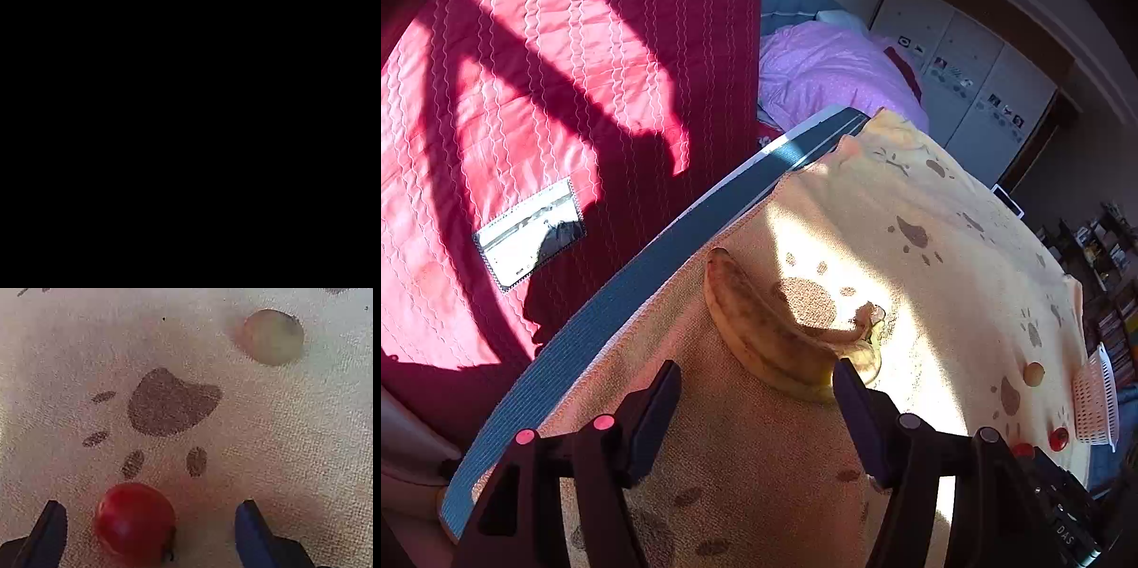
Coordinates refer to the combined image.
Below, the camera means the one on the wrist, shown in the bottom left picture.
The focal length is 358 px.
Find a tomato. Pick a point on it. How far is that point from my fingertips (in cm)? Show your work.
Where the fingertips would meet: pixel (150, 517), depth ≈ 12.9 cm
Tomato: pixel (135, 523), depth ≈ 11.4 cm
Ahead = object depth - fingertip depth = 11.4 - 12.9 = -1.5 cm
Right of the fingertips ≈ -0.5 cm
Down from the fingertips ≈ -0.2 cm
Distance = sqrt(ahead^2 + right^2 + down^2) = sqrt((-1.5)^2 + (-0.5)^2 + (-0.2)^2) = 1.6 cm
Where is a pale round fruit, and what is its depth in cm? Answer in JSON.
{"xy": [272, 336], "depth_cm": 14.9}
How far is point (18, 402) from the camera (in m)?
0.193
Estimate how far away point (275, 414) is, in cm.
14.8
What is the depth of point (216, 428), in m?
0.152
